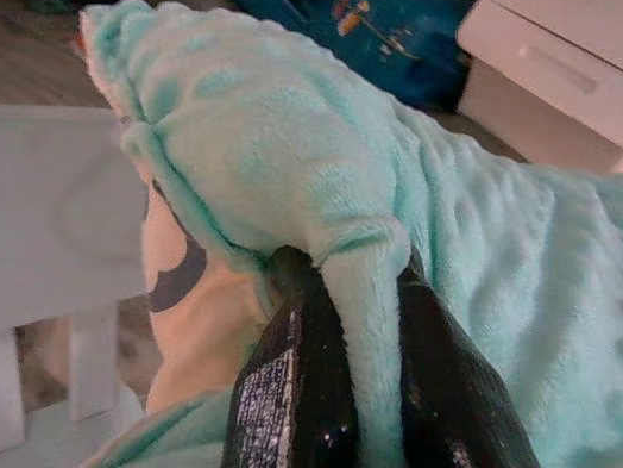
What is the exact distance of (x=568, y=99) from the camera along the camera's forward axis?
71.3 centimetres

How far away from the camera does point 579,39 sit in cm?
70.6

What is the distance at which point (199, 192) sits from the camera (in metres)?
0.107

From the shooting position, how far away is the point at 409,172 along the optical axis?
123 mm

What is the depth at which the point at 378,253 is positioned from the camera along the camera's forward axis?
7.1cm

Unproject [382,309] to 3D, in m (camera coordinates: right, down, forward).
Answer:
(0.010, 0.010, 0.067)

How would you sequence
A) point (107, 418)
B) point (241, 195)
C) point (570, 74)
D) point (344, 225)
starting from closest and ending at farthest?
point (344, 225) < point (241, 195) < point (107, 418) < point (570, 74)

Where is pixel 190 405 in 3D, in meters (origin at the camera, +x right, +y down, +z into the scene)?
(-0.024, 0.034, 0.096)

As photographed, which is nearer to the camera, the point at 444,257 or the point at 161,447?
the point at 161,447

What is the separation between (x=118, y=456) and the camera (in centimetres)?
8.9

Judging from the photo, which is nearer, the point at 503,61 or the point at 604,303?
the point at 604,303

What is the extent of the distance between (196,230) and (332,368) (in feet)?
0.180

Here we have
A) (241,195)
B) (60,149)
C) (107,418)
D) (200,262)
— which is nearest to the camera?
(241,195)

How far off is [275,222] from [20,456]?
0.476m

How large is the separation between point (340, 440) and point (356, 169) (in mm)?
46

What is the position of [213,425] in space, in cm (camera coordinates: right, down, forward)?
(-1.8, 3.5, 8.7)

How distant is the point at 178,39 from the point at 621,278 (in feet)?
0.482

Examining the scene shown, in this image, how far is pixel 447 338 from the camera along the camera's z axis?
65mm

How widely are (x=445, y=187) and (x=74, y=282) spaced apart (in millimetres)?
367

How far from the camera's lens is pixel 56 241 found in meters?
0.371

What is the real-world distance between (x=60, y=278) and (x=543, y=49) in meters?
0.736

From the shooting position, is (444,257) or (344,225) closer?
(344,225)

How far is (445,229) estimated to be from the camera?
12.0 cm
